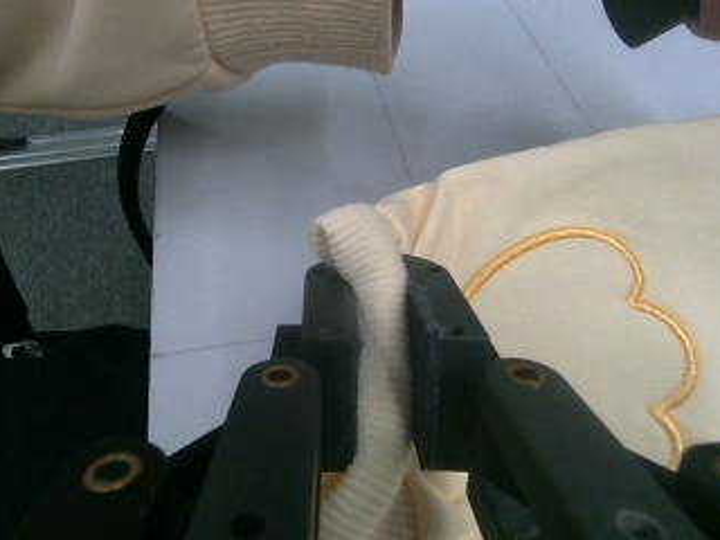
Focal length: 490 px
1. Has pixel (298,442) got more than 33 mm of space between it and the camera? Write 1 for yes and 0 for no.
1
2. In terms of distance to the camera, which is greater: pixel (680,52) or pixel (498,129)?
Pixel (680,52).
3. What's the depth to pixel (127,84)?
Approx. 177 mm.
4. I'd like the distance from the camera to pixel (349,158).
Approx. 216 mm.
